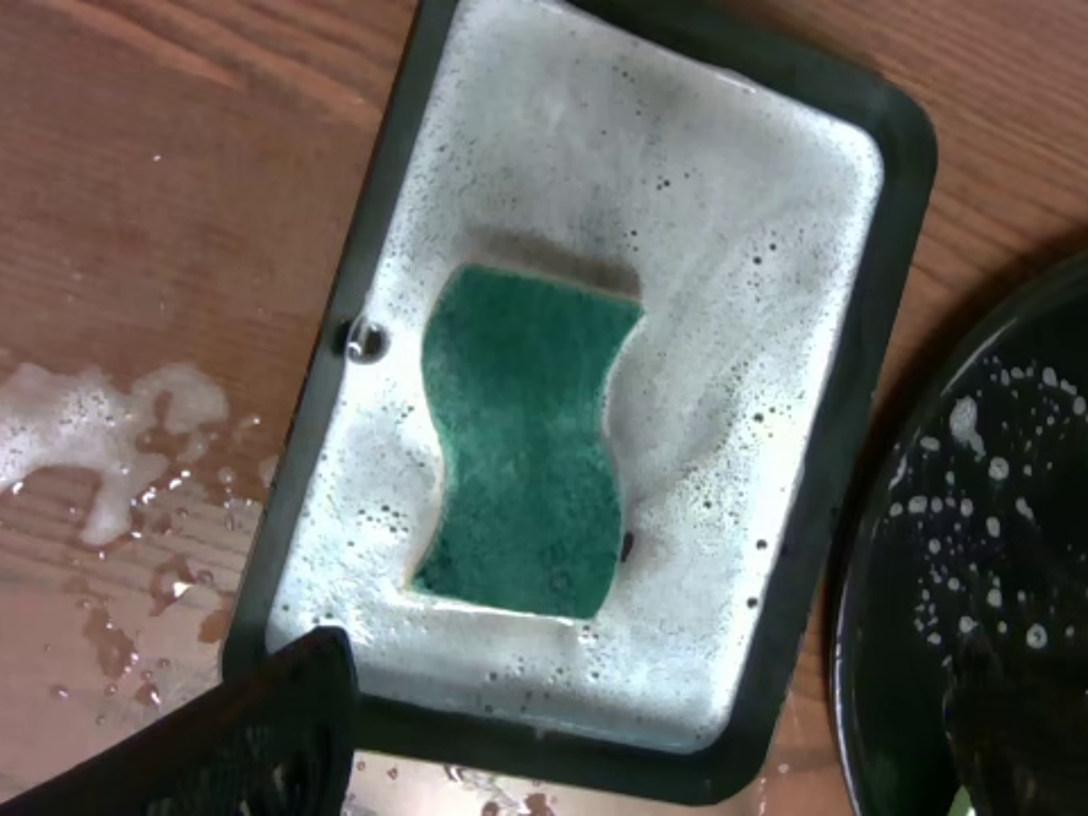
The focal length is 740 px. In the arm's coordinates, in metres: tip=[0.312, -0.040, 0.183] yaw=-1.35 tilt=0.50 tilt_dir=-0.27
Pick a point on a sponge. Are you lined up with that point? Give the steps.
Sponge: at (527, 443)
Going straight down, the gripper lands at: (530, 499)
Offset right in the image ≈ -0.002 m
Offset up in the image ≈ 0.019 m
Image right, in the arm's axes = (cos(yaw), sin(yaw)) = (cos(-1.35), sin(-1.35)) = (0.219, -0.976)
Image up, in the arm's axes = (-sin(yaw), cos(yaw)) = (0.976, 0.219)
Move = offset right × image right + offset up × image up = -0.002 × (0.219, -0.976) + 0.019 × (0.976, 0.219) = (0.018, 0.006) m
Goal = tip + move = (0.312, -0.040) + (0.018, 0.006) = (0.330, -0.034) m
Distance to move = √(0.018² + 0.006²) = 0.019 m
Lined up (within 0.02 m)? 0.019 < 0.02, so yes
